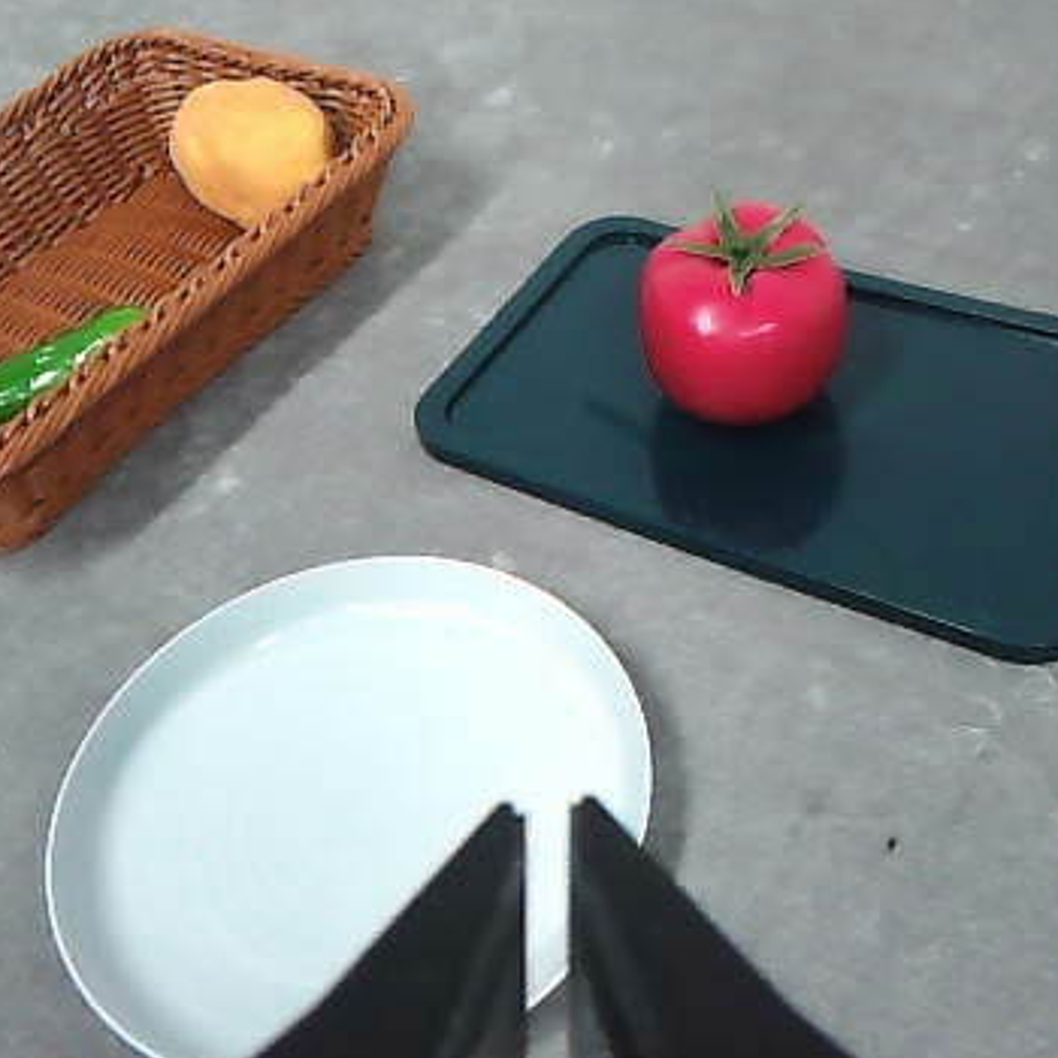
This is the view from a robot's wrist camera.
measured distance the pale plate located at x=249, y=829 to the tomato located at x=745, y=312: 9.3 inches
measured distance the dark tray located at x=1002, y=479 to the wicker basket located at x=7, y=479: 13.9 inches
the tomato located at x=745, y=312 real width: 2.9 inches
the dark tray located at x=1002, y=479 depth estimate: 19.0 inches
